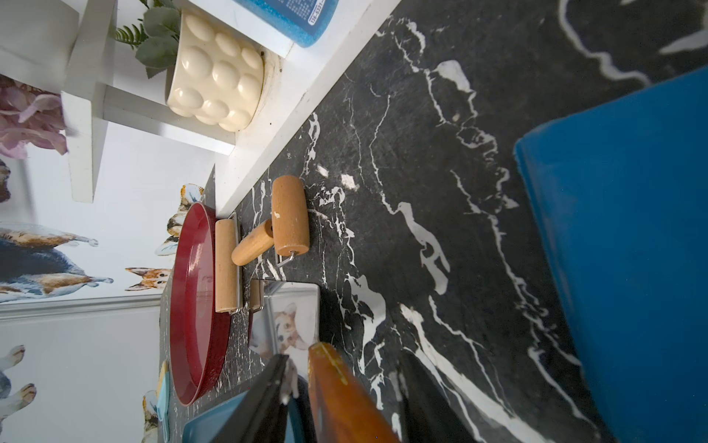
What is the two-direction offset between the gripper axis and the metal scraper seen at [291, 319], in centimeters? Shift 4.4 cm left and 6.7 cm down.
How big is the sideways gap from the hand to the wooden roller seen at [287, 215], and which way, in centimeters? Approximately 4.6 cm left.
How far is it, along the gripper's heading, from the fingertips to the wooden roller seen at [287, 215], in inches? That'd be 4.5 in.
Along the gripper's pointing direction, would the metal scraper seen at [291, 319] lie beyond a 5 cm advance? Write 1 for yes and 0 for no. 1
